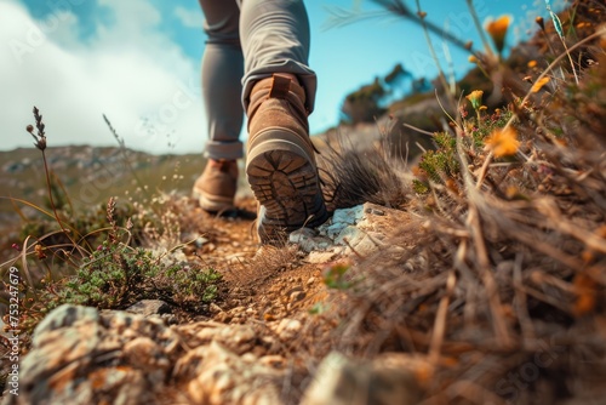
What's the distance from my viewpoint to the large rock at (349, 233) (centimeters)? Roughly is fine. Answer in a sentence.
The large rock at (349, 233) appears at a camera distance of 75 centimeters.
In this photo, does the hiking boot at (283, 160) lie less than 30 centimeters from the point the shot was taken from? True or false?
false
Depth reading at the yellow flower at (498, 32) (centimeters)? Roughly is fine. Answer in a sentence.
The z-distance from the camera to the yellow flower at (498, 32) is 44 centimeters.
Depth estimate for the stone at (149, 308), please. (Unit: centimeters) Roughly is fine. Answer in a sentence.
Seen from the camera, the stone at (149, 308) lies at a depth of 63 centimeters.
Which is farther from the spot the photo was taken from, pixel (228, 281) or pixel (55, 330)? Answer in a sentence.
From the camera's viewpoint, the farther of pixel (228, 281) and pixel (55, 330) is pixel (228, 281).
